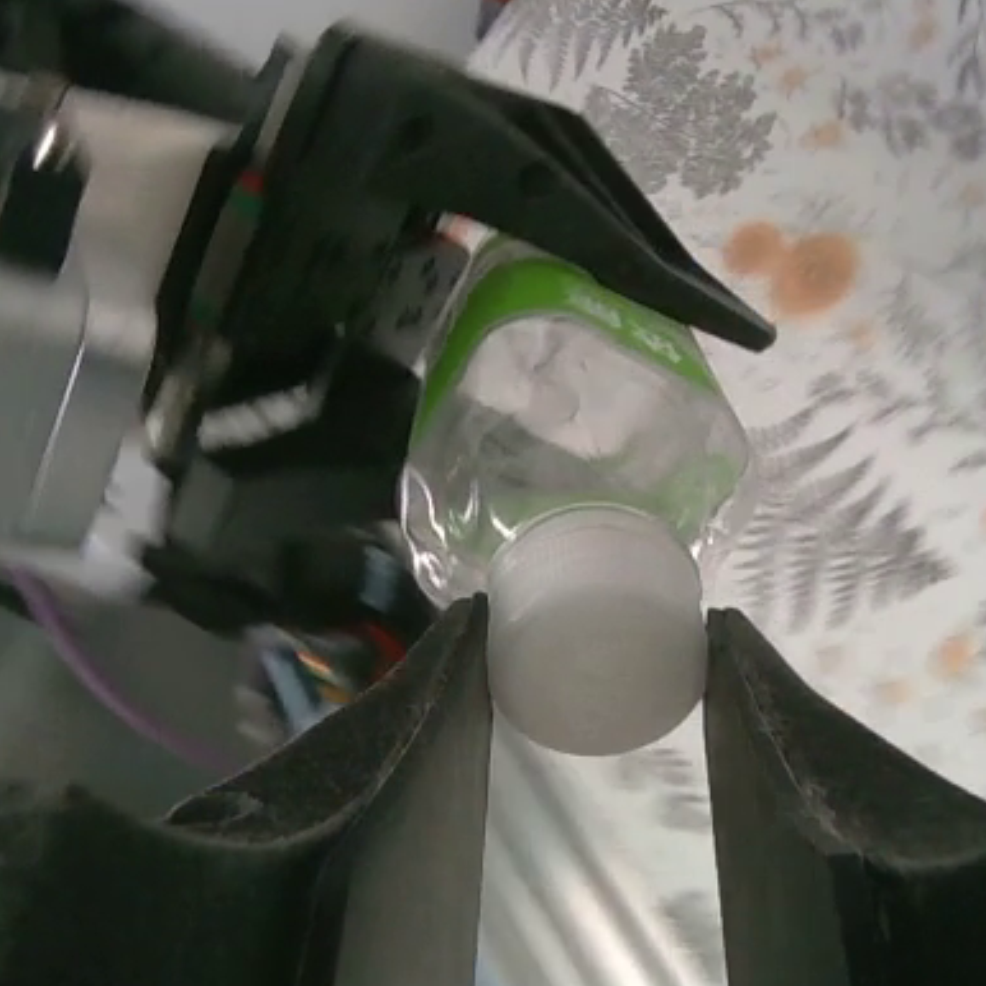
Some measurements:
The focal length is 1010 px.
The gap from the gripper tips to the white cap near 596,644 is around 1 centimeter.
